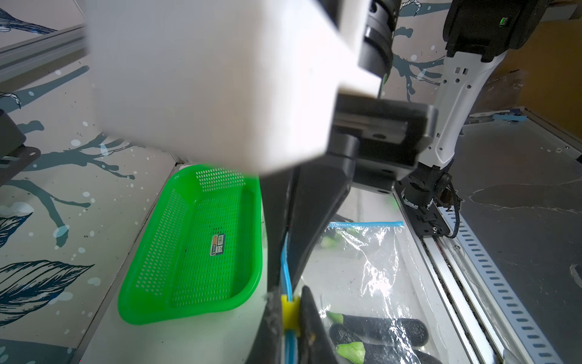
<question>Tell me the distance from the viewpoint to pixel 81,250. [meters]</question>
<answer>0.464 m</answer>
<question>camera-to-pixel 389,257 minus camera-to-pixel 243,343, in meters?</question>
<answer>0.073 m</answer>
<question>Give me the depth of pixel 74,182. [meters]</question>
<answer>0.462 m</answer>
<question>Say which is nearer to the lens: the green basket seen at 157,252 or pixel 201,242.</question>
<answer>The green basket seen at 157,252</answer>
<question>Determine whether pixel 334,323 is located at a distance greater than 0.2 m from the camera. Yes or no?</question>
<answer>Yes</answer>
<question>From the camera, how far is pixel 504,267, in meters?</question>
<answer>0.411 m</answer>
